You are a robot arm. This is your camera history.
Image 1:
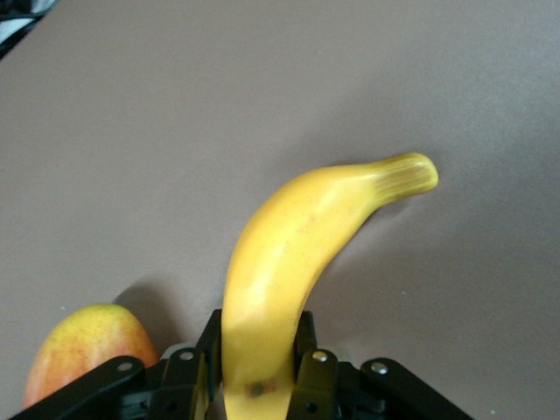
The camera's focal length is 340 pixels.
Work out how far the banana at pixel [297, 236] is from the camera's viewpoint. 0.129 m
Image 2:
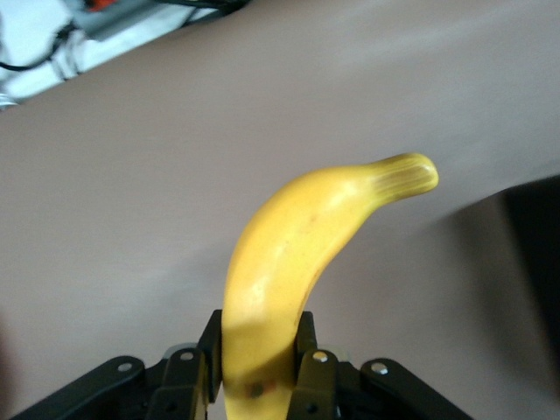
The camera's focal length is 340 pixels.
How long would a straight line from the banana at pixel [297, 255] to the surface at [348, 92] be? 0.241 m
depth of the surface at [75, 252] 0.323 m
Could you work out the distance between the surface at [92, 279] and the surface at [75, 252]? 0.031 m
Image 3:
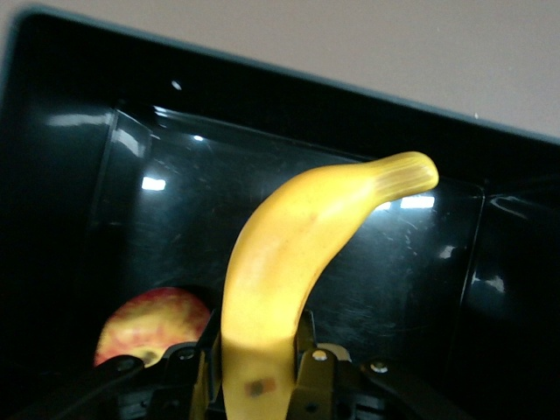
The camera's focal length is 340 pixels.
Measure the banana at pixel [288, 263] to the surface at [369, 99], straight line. 0.101 m
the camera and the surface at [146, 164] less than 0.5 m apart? yes
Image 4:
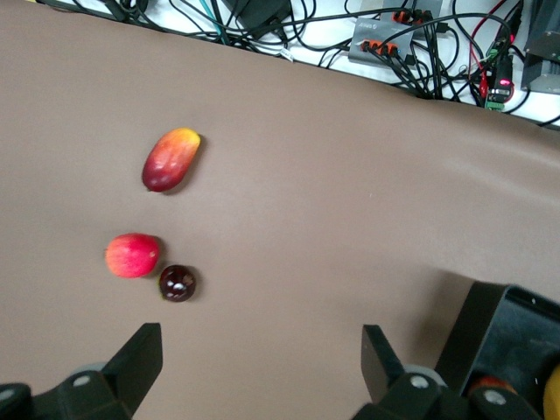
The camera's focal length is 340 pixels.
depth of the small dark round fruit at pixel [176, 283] 0.535 m
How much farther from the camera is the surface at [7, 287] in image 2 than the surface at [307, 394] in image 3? 0.232 m
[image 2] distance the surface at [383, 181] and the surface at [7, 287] 0.366 m
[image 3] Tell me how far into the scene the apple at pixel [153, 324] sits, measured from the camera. 0.194 m
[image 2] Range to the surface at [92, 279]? 0.322 m
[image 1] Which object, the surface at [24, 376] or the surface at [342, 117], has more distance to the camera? the surface at [24, 376]
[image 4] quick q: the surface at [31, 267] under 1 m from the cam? yes
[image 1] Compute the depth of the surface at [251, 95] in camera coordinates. 0.174 m
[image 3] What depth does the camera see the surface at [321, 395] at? 0.090 m
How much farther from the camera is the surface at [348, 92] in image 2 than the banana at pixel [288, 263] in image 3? 0.194 m
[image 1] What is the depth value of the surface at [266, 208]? 0.138 m
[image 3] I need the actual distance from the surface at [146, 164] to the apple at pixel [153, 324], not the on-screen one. 0.121 m
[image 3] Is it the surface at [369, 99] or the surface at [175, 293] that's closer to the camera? the surface at [369, 99]
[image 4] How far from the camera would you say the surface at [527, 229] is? 0.546 m
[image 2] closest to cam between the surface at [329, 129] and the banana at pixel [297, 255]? the banana at pixel [297, 255]
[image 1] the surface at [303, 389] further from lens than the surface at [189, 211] no
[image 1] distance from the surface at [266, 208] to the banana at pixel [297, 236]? 0.019 m
